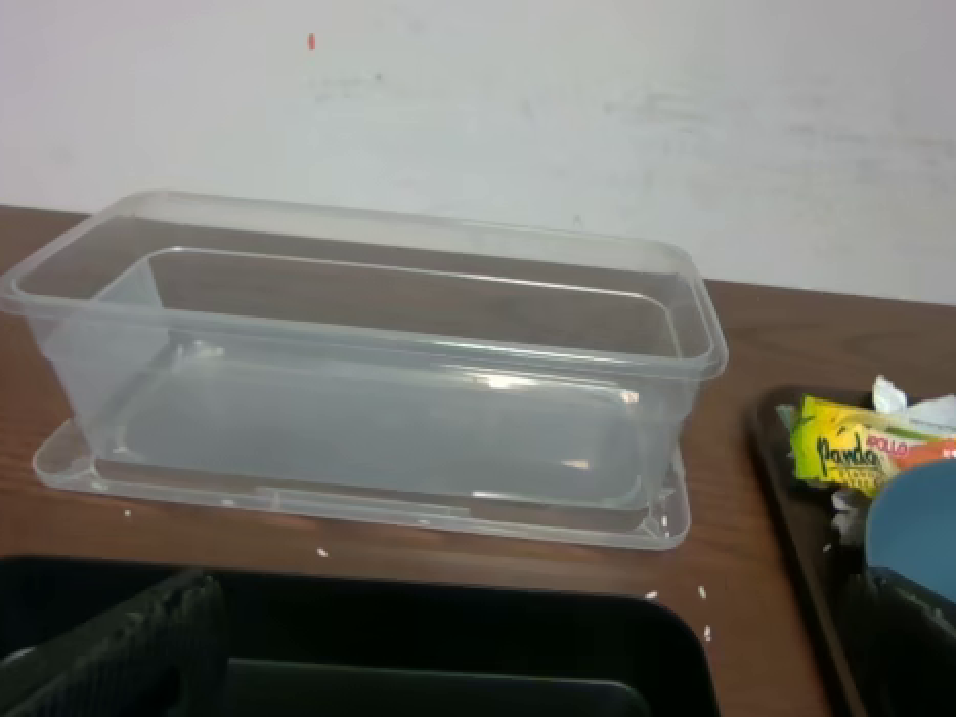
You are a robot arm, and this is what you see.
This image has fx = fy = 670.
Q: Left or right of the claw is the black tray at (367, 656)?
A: left
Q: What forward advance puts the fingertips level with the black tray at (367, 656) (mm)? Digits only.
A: 110
